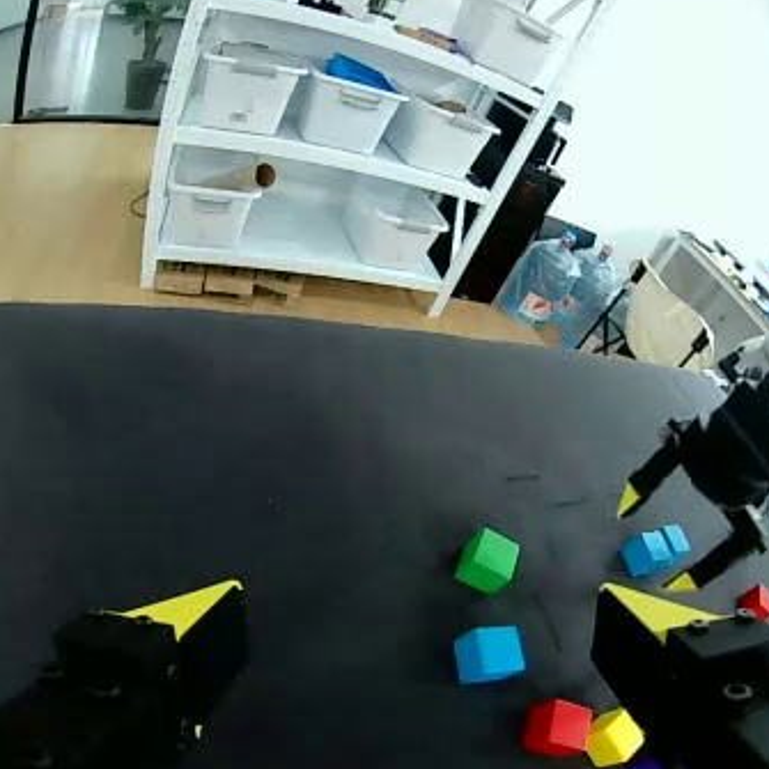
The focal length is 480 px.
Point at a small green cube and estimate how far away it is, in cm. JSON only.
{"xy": [485, 565], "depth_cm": 30.1}
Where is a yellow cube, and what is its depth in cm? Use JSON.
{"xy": [614, 742], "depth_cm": 23.8}
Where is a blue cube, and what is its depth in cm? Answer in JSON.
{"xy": [492, 655], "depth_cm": 25.7}
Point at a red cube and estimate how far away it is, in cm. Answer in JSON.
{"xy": [558, 726], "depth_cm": 23.6}
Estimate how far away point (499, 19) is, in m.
1.042
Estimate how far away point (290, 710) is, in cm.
21.7
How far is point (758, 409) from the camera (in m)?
0.272
